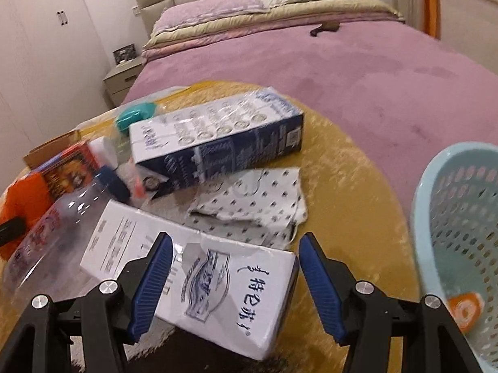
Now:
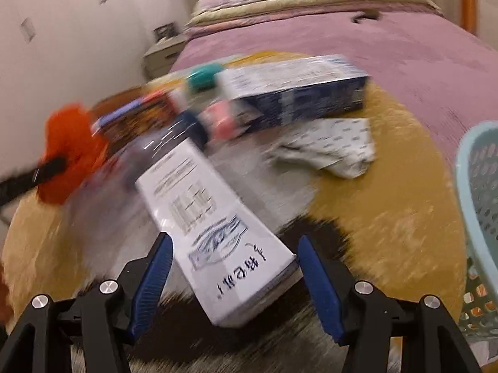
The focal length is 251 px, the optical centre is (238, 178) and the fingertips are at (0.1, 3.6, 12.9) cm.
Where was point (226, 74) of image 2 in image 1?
[136, 129]
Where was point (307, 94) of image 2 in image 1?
[223, 148]
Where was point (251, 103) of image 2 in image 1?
[154, 168]
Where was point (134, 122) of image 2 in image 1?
[56, 176]
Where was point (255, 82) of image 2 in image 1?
[166, 136]
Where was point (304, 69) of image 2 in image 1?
[226, 112]
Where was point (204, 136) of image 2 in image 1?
[127, 193]
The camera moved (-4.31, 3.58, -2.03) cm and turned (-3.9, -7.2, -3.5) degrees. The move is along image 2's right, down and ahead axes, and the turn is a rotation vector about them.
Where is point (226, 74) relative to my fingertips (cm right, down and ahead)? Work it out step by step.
In image 1: (136, 129)
Lens distortion: too large to triangulate
Depth by eye ≈ 20.8 cm
Right of the camera ≈ -1.0 cm
Down from the camera ≈ -9.1 cm
From the fingertips = (right, down, depth) - fingertips = (-1.0, -9.1, 20.8) - (0.1, 3.6, 12.9) = (-1.1, -12.7, 7.9) cm
Would closing now pinch that exact spot? no
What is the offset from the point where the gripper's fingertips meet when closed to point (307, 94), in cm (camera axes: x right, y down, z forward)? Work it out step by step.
In image 1: (223, 148)
Lens distortion: too large to triangulate
Depth by eye ≈ 19.3 cm
Right of the camera ≈ 5.7 cm
Down from the camera ≈ -6.9 cm
From the fingertips = (right, down, depth) - fingertips = (5.7, -6.9, 19.3) - (0.1, 3.6, 12.9) = (5.6, -10.5, 6.4) cm
Would closing now pinch that exact spot? no
